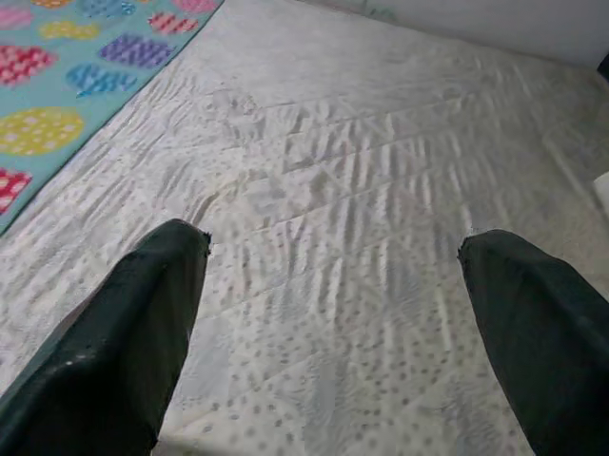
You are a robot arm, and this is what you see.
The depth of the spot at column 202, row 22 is 100.8cm.
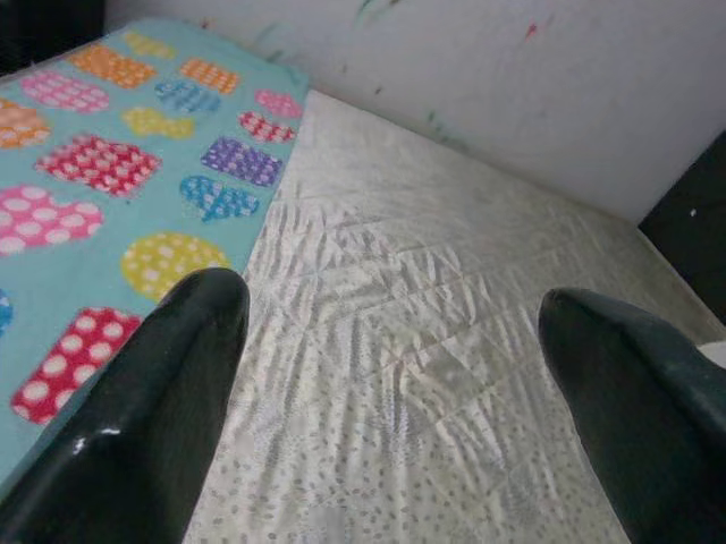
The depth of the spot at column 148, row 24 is 113.5cm.
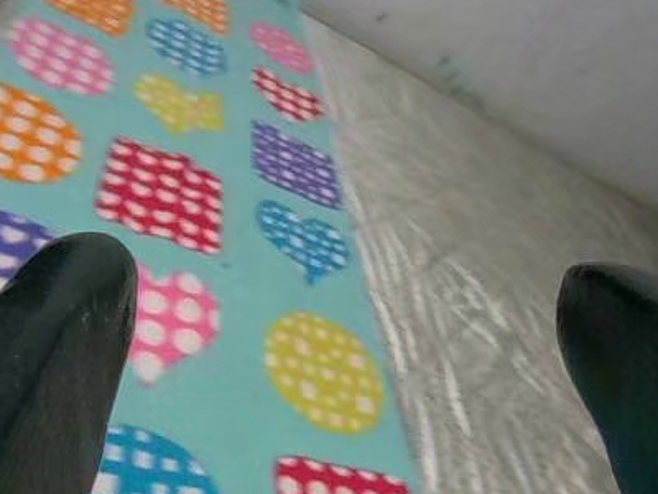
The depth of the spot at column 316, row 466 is 54.5cm.
